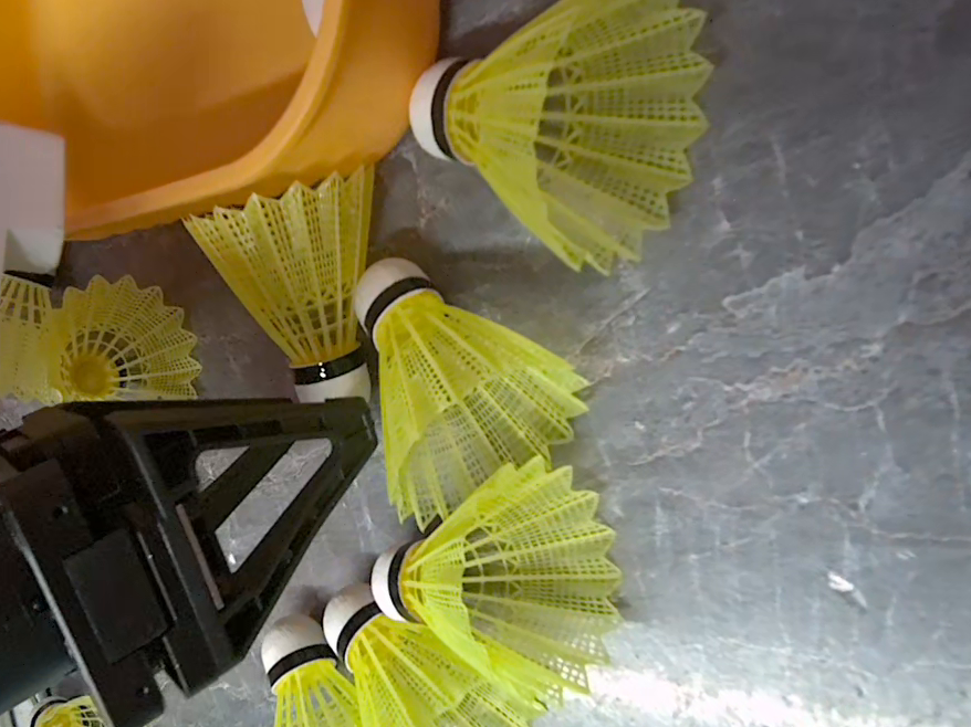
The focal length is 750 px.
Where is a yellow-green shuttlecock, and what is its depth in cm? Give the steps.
Location: (574, 118)
Endpoints: (532, 22), (644, 232)
Size in pixels = sqrt((644 - 532)^2 + (232 - 22)^2) = 238 px
Actual size ≈ 6.0 cm
Distance from the camera = focal length * actual size / size in pixels = 750 * 6.0 / 238 = 18.9 cm
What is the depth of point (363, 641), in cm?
25.6
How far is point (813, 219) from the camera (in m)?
0.186
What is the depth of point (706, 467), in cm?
20.9
